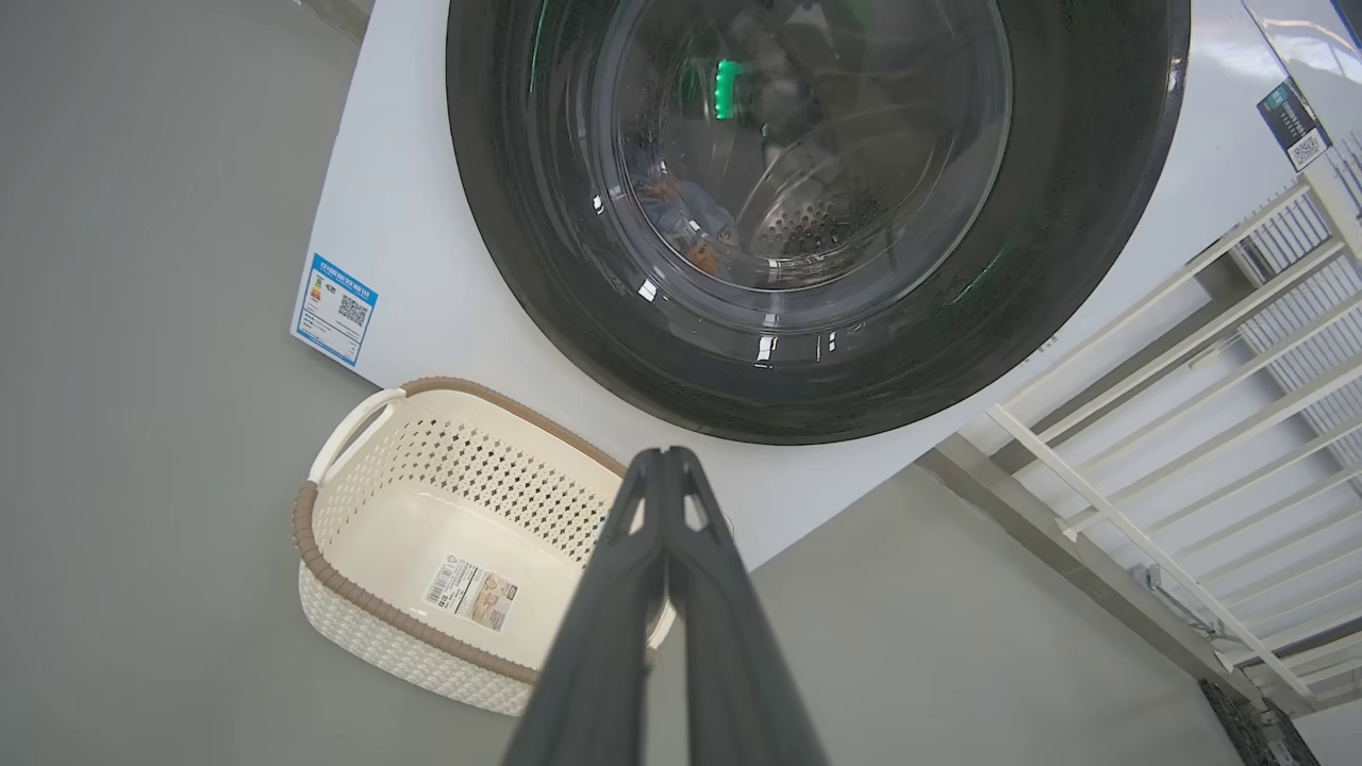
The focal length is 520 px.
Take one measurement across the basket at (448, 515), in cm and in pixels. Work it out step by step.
Real size ~ 23.2 cm
Edges: (382, 668), (500, 396)
Apparent size = sqrt((500 - 382)**2 + (668 - 396)**2) = 296 px
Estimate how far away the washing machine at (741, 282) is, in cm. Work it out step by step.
Real size ~ 73.9 cm
Edges: (301, 282), (1157, 282)
Apparent size = 1157 - 301 = 856 px
Depth = focal length * real size / apparent size = 520 * 73.9 / 856 = 44.9 cm
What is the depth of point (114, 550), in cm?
34.5
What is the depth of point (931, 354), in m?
0.408
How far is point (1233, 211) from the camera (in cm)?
34.6
